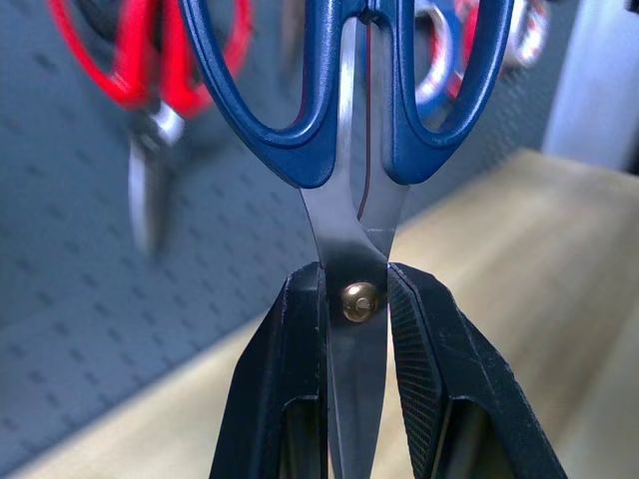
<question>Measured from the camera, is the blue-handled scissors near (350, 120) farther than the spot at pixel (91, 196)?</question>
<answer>no</answer>
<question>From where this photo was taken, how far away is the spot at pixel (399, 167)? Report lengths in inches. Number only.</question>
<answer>3.6</answer>
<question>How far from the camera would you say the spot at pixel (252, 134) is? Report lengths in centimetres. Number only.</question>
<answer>7.9</answer>
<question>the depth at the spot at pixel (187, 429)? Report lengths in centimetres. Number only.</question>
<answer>26.1</answer>
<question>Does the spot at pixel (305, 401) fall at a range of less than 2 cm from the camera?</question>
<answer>no</answer>
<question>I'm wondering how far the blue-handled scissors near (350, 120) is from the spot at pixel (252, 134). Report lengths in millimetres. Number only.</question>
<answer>24</answer>
